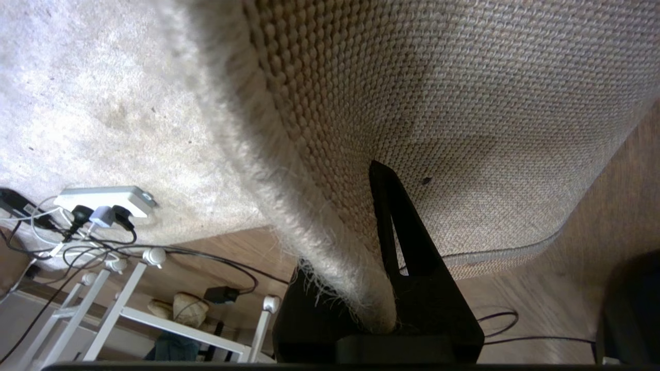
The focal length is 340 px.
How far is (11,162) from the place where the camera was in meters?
0.58

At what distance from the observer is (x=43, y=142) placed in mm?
511

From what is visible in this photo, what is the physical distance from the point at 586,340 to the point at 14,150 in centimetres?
114.5

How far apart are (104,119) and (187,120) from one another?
0.13m

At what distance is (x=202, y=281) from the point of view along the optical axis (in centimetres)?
102.9

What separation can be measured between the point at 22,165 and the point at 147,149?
0.30m

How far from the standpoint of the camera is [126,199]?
56.6cm

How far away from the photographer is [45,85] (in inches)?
15.93

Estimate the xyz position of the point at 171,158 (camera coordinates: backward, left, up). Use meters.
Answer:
(-0.486, 0.232, 0.048)

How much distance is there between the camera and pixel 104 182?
58.3cm

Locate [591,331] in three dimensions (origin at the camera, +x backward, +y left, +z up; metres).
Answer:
(-0.663, -0.521, -0.281)

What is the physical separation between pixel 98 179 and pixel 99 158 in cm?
7.6

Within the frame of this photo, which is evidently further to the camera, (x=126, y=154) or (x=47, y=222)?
(x=47, y=222)

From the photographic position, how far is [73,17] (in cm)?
31.8

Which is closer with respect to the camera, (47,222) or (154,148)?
(154,148)

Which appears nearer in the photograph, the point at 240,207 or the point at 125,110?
the point at 125,110

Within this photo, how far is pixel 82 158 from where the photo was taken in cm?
53.1

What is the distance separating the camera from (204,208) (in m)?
0.59

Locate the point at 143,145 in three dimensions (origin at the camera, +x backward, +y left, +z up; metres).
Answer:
(-0.472, 0.267, 0.065)

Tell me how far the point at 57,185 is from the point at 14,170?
72mm

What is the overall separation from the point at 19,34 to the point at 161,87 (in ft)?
0.49
